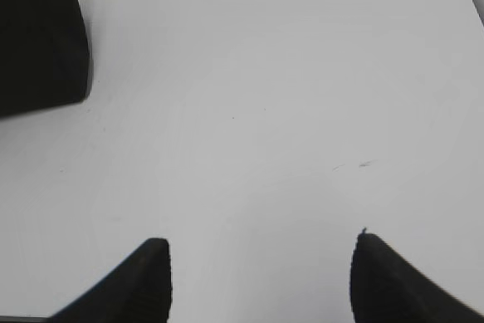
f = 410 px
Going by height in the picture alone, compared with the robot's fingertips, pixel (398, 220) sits higher.
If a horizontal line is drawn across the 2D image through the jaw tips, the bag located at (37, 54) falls above it.
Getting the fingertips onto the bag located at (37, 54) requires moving 206 millimetres left, 25 millimetres up and 308 millimetres forward.
